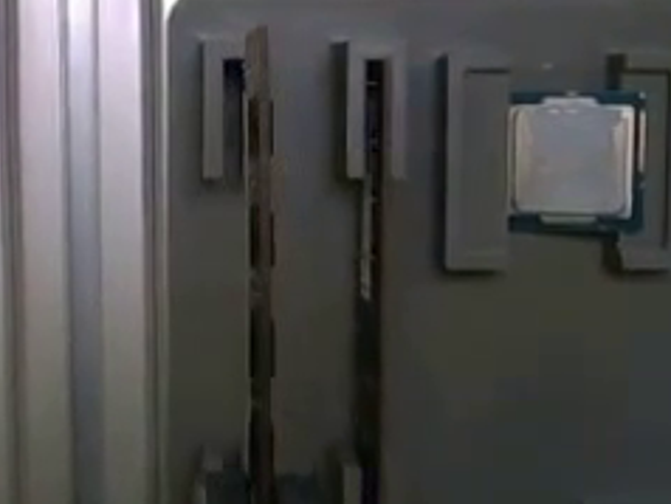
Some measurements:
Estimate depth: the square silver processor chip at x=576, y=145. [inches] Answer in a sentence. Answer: The square silver processor chip at x=576, y=145 lies at roughly 11.5 in from the camera.
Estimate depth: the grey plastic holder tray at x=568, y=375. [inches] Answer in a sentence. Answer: The grey plastic holder tray at x=568, y=375 lies at roughly 12.0 in from the camera.
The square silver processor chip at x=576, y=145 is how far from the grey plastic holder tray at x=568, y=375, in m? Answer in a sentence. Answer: Measured point to point, the grey plastic holder tray at x=568, y=375 and the square silver processor chip at x=576, y=145 are 0.065 m apart.
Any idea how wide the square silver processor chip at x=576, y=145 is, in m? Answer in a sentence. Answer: To fit around the square silver processor chip at x=576, y=145, the fingers should spread 0.032 m.
